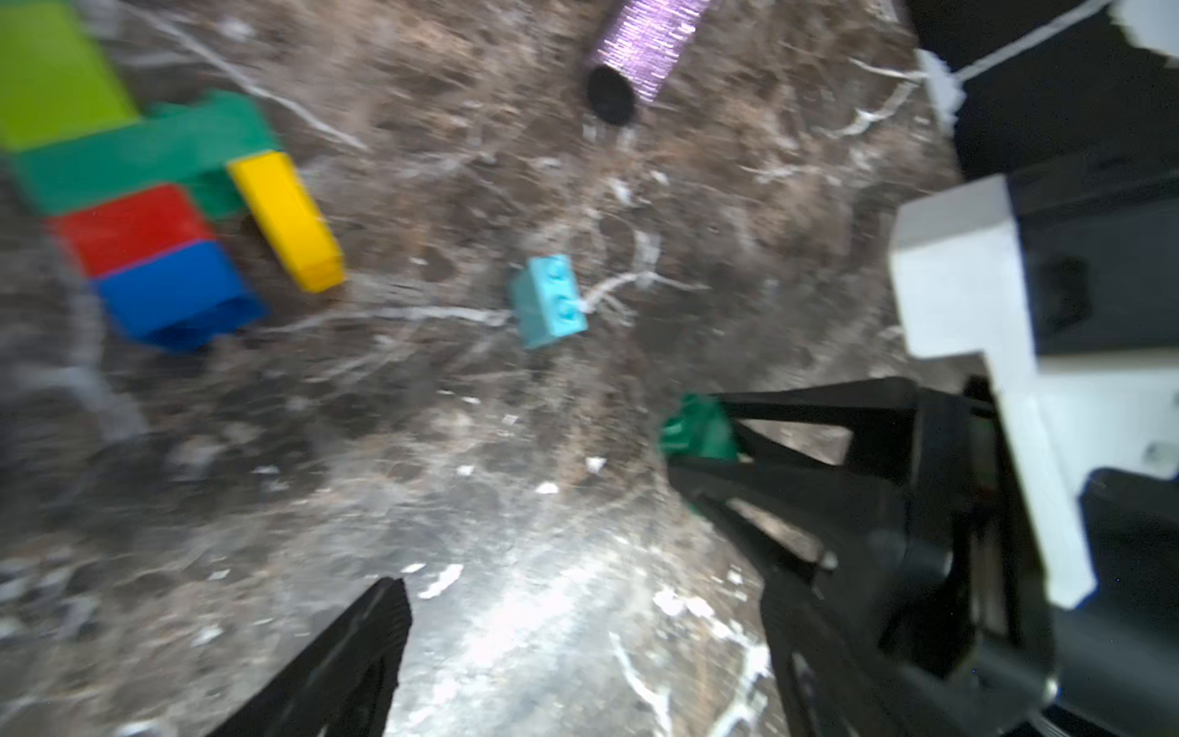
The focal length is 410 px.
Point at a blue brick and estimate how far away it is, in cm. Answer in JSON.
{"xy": [546, 303], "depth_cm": 17.2}
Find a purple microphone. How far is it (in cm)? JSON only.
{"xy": [653, 26], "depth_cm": 21.7}
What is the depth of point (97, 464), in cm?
14.0
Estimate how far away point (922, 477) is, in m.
0.12
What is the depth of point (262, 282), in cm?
16.5
